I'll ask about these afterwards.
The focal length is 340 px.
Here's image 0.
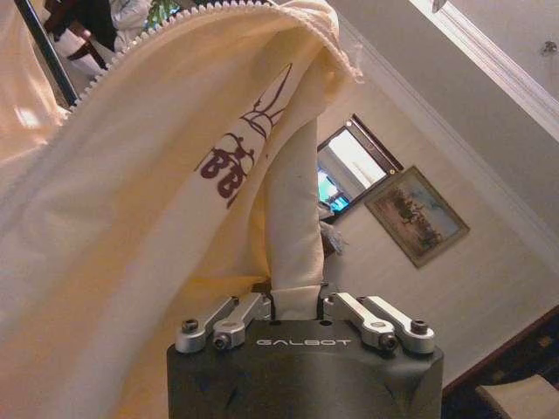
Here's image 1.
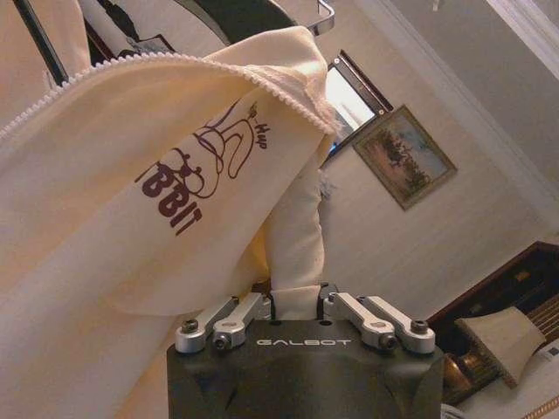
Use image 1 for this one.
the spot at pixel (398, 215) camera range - 3.35 m
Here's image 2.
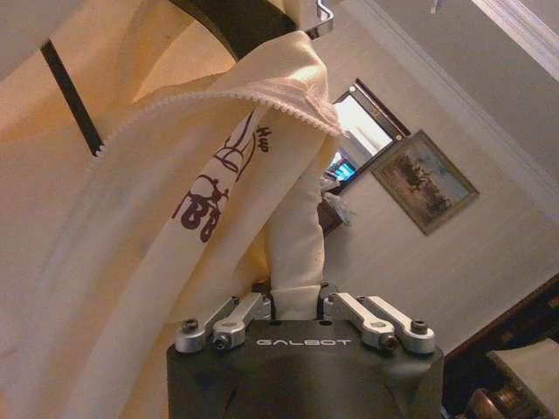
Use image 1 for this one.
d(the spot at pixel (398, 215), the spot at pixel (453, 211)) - 0.51 m
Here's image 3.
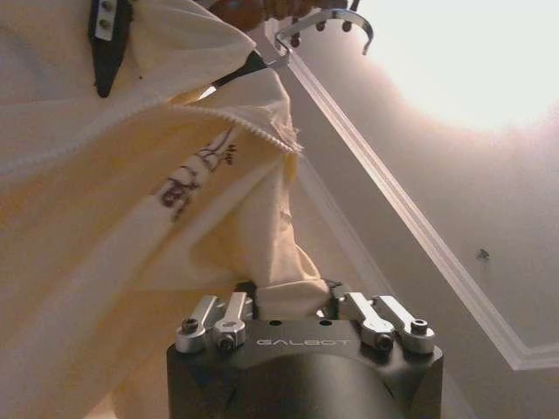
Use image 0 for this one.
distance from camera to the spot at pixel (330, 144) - 3.55 m
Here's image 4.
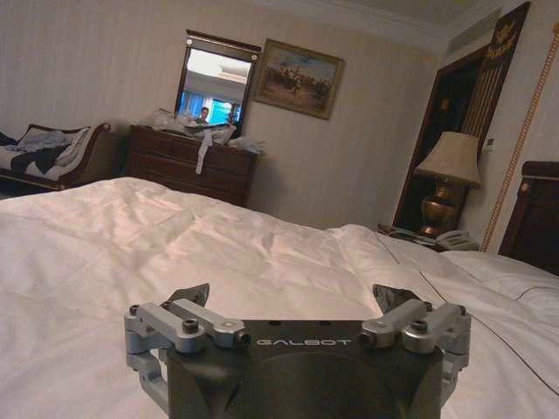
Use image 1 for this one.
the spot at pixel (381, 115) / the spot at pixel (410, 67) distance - 0.54 m
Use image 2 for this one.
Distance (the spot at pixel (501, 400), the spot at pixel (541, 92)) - 2.07 m
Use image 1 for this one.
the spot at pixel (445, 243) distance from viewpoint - 3.31 m
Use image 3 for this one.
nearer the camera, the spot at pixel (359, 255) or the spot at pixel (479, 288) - the spot at pixel (479, 288)
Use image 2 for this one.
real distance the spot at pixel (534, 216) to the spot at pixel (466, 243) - 0.63 m
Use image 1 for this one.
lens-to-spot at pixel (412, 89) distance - 3.28 m
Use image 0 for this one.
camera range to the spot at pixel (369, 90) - 3.58 m
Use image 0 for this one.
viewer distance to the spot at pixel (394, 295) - 3.32 m
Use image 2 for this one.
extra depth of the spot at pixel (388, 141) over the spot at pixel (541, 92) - 0.91 m
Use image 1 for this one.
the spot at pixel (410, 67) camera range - 3.27 m
